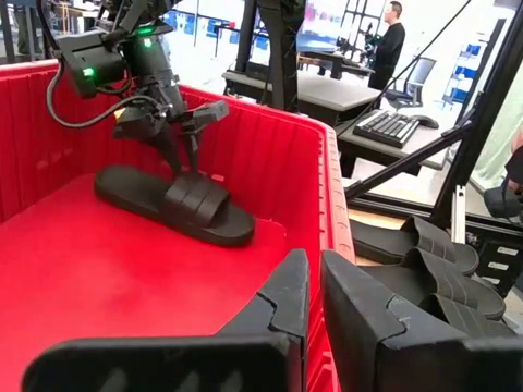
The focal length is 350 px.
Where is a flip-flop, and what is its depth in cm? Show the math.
Pixel: (187, 203)
Endpoints: (166, 226), (187, 174)
Apparent size = √((187 − 166)² + (226 − 174)²) = 56 px
True size ≈ 8.1 cm
Distance = focal length × true size / apparent size = 350 × 8.1 / 56 = 50.6 cm
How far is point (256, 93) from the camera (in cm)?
123.9
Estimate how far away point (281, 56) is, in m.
0.620
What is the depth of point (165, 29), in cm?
46.1
